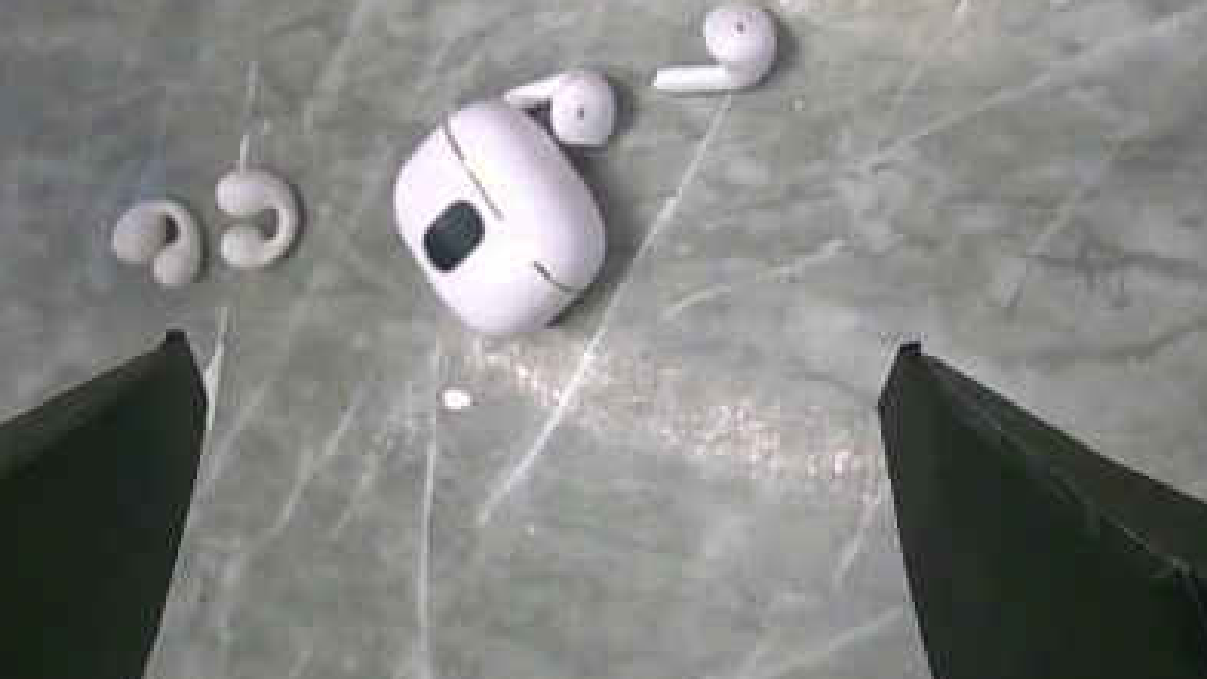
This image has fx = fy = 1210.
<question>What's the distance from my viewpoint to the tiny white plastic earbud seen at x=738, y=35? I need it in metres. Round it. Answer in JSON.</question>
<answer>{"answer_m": 0.26}</answer>
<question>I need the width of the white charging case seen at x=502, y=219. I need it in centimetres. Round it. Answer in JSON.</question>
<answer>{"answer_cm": 4}</answer>
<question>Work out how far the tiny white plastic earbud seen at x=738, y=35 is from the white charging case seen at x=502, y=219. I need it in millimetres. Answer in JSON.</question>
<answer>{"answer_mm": 68}</answer>
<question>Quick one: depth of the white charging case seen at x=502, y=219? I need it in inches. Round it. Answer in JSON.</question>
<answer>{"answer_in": 11}</answer>
